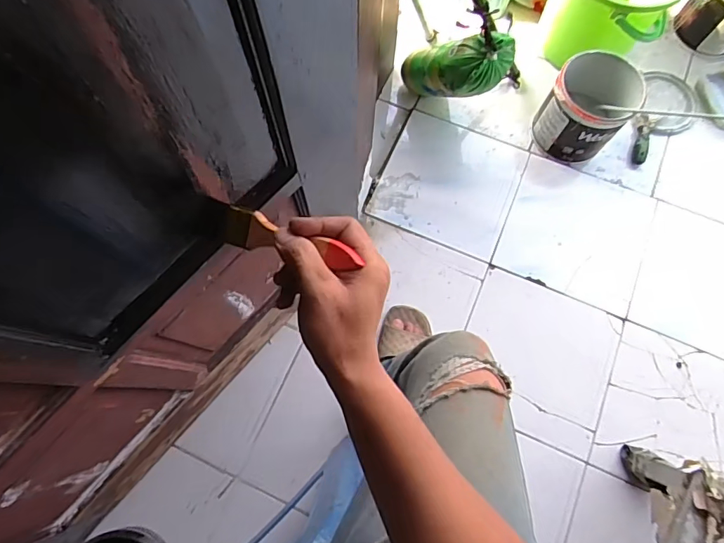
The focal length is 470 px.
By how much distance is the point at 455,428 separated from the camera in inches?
18.11

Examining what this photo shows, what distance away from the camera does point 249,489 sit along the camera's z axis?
2.962 feet

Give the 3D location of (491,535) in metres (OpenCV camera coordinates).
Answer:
(0.085, 0.171, 0.317)

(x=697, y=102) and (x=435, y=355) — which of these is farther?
(x=697, y=102)

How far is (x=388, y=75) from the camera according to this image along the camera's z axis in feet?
3.920

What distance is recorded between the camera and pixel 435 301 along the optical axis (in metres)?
1.009

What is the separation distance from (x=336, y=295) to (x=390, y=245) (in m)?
0.725

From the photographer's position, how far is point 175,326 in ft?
1.869

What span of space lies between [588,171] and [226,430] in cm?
102.5

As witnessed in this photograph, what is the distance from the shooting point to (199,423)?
0.920 meters

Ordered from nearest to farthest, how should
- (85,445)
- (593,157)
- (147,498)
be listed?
(85,445), (147,498), (593,157)

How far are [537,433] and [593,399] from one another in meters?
0.127

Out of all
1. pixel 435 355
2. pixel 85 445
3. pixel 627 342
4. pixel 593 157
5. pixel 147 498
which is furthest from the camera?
pixel 593 157

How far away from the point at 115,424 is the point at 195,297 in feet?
0.772

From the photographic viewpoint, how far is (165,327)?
54.9cm

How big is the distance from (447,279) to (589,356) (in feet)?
1.037

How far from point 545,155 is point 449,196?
26.8 cm

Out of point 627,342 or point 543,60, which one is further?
point 543,60

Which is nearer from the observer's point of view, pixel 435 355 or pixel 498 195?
pixel 435 355

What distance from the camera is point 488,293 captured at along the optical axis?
99.5 centimetres

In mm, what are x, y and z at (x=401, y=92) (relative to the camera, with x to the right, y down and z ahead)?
(103, -469, 1202)

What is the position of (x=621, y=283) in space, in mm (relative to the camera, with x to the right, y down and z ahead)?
(537, 22, 982)

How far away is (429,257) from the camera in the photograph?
1025 mm
